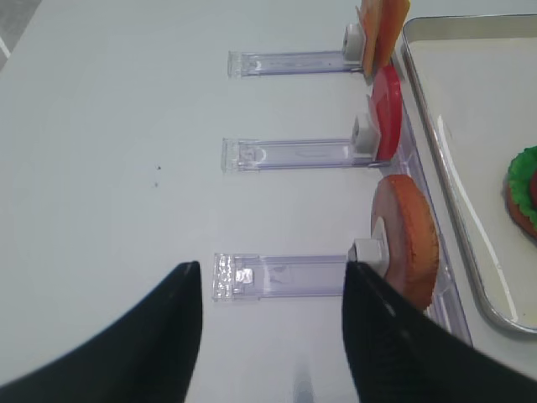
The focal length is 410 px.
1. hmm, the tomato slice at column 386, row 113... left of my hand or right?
Right.
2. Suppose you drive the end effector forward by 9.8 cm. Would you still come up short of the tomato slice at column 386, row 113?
Yes.
